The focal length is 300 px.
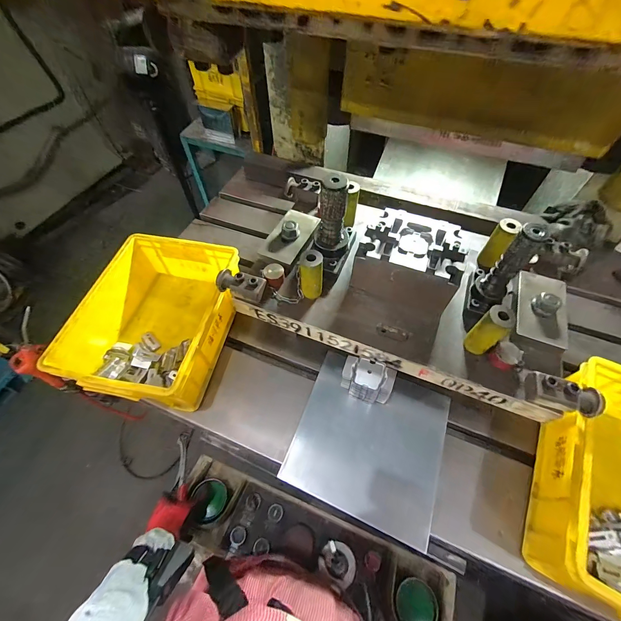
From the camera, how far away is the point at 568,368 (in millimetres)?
574

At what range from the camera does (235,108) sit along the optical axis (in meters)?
1.29

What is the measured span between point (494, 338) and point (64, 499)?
1979 millimetres

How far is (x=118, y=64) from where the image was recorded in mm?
1355

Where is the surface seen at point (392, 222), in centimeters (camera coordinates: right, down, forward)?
(14.8, -15.9, 54.1)

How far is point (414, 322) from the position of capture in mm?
557

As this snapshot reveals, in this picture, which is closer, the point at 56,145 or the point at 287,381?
the point at 287,381

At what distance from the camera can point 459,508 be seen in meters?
0.53

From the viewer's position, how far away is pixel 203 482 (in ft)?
2.05

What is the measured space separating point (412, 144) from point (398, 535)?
4.020 feet

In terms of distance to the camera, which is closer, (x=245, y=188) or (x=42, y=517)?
(x=245, y=188)

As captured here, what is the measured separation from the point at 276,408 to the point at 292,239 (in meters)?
0.36

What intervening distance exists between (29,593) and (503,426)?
1.96 metres

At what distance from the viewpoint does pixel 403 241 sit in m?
0.54

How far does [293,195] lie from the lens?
0.76 meters

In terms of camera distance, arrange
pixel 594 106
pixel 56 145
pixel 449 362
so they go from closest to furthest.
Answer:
pixel 594 106 → pixel 449 362 → pixel 56 145

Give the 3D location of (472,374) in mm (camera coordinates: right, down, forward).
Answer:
(292, 116, 543)

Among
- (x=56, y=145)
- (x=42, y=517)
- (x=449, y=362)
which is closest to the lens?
(x=449, y=362)

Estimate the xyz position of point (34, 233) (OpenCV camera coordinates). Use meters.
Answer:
(-1.971, -0.546, 2.150)

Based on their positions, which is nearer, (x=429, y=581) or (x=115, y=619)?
(x=115, y=619)

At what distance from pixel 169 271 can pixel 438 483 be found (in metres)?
0.76

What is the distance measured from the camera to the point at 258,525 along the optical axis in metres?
0.60

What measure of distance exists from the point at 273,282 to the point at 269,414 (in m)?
0.27
